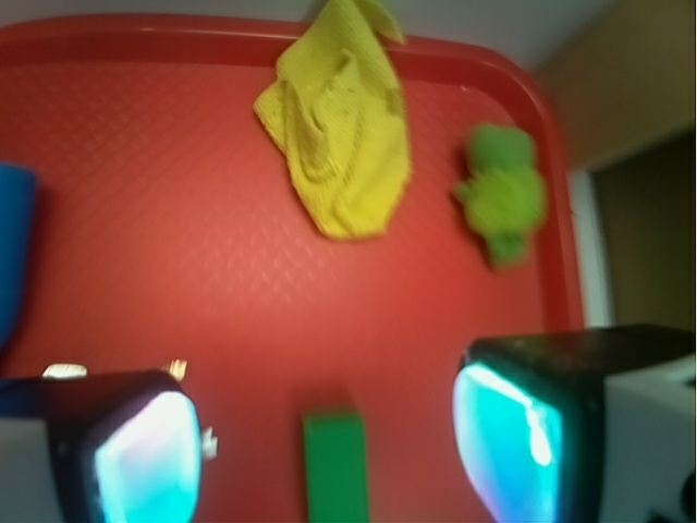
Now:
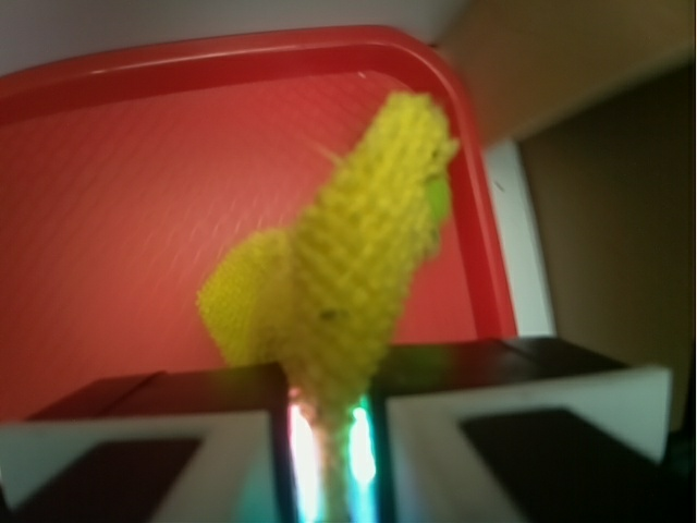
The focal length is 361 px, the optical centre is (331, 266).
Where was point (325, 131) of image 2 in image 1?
[425, 131]
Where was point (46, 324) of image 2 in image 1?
[129, 257]
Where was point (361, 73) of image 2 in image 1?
[463, 87]
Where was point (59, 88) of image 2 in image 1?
[194, 41]
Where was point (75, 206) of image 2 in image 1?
[185, 151]
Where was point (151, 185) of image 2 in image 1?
[260, 148]
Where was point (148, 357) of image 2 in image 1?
[223, 311]
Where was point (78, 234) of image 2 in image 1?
[183, 178]
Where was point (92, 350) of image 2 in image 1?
[169, 292]
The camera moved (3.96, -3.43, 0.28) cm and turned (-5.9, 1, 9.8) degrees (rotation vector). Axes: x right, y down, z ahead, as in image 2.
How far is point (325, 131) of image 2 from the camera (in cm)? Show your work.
In image 1: (425, 131)
Lens distortion: small
Corrected for the turn = (425, 131) rotated by (5.9, -1, -9.8) degrees = (394, 73)
Shift in x = 394 - 325 = 69 px
Pixels from centre = 394 - 331 = 63 px
Depth = (focal length * move right - pixels from centre * move ahead) / shift = (361 * 3.96 - 63 * 0.28) / 69 = (1429.56 - 17.64) / 69 = 1411.92 / 69 = 20.5 cm
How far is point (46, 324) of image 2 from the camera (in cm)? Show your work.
In image 1: (129, 257)
Lens distortion: too large to triangulate
Depth by eye ≈ 17.4 cm
